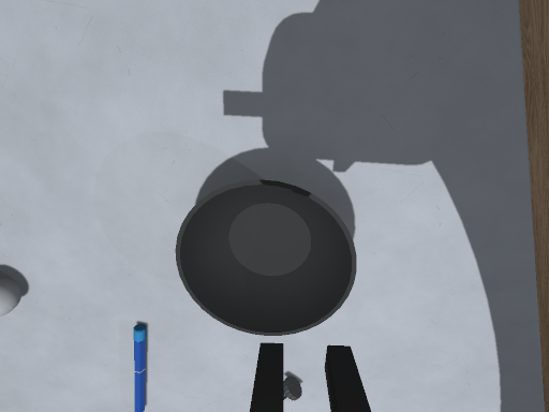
From the lens, the pencil at (139,366) is about 280 mm away.
The depth of the bolt at (292,388) is 268 mm.
From the camera's viewpoint, the closer of the bowl at (266,258) and point (255,59) is point (255,59).
The direct distance between the bowl at (266,258) and the bolt at (292,388) works out to 132 mm.
